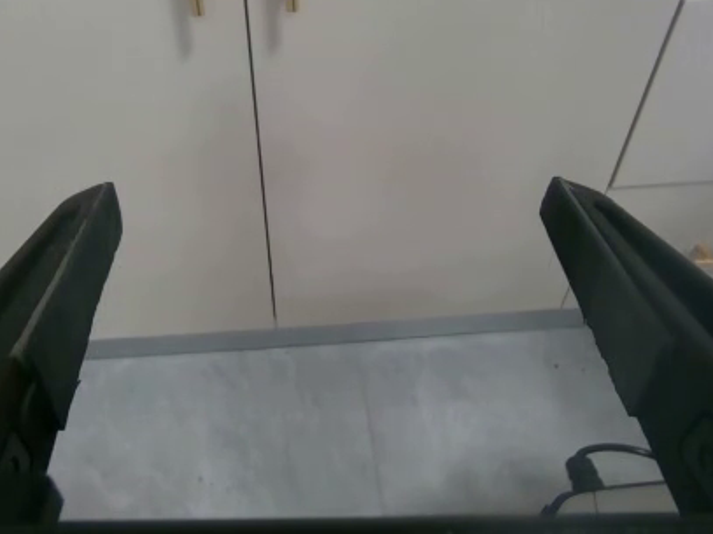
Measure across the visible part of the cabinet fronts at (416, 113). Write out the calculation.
Physical size ≈ 40.6 cm
Endpoints: (260, 113), (633, 113)
Size in pixels = 633 - 260 = 373 px
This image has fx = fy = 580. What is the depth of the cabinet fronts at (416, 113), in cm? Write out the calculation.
Distance = focal length · physical size / size in pixels = 580 · 40.6 / 373 = 63.1 cm
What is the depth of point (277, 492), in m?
0.749
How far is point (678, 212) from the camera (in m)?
0.727
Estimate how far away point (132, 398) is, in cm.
86.5
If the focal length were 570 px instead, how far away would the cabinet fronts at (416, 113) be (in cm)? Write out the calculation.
Distance = focal length · physical size / size in pixels = 570 · 40.6 / 373 = 62.0 cm
